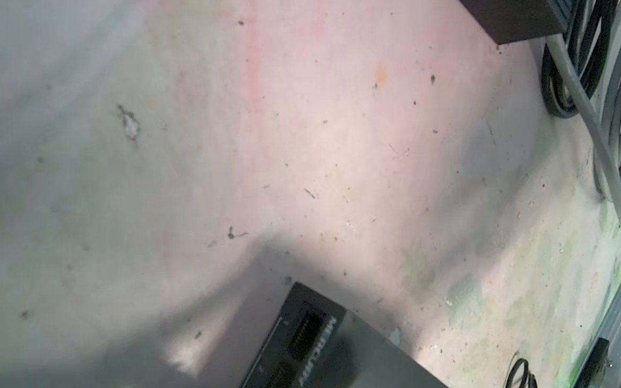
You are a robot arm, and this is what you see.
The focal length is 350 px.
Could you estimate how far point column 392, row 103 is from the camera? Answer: 5.2 in.
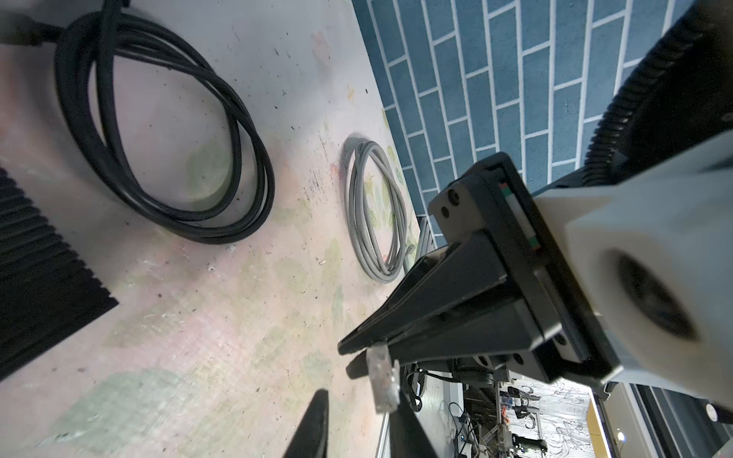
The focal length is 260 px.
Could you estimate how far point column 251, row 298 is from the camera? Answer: 7.1 in.
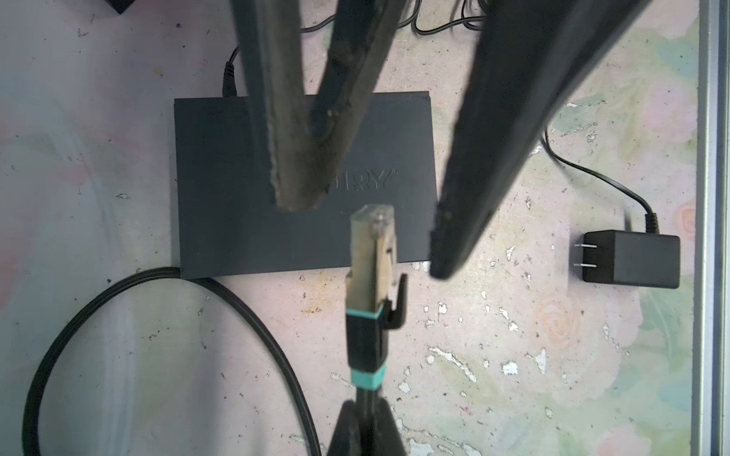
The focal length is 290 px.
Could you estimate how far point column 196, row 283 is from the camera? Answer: 7.4 in.
